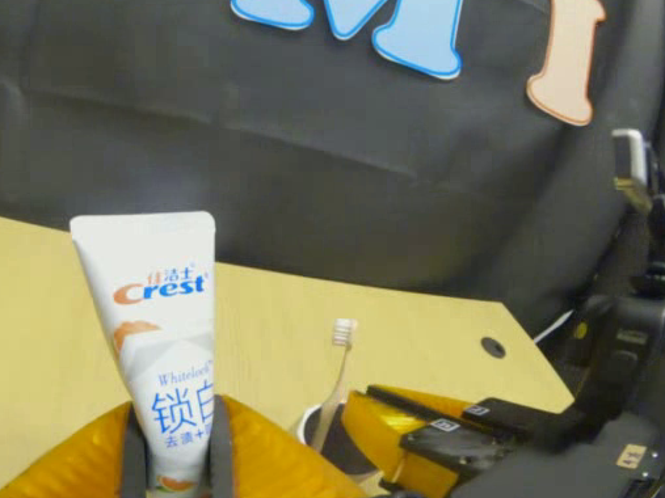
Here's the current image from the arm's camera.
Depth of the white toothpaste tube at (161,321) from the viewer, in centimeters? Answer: Roughly 9.4 centimeters from the viewpoint.
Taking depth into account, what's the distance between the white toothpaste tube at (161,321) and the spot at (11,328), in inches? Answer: Around 15.6 inches, point to point.
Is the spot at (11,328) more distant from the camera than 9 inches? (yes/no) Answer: yes
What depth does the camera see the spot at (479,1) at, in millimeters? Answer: Estimated at 645 millimeters.
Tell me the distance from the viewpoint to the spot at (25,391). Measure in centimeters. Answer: 28.9 centimeters.
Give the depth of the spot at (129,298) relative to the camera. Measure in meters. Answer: Roughly 0.088 meters.
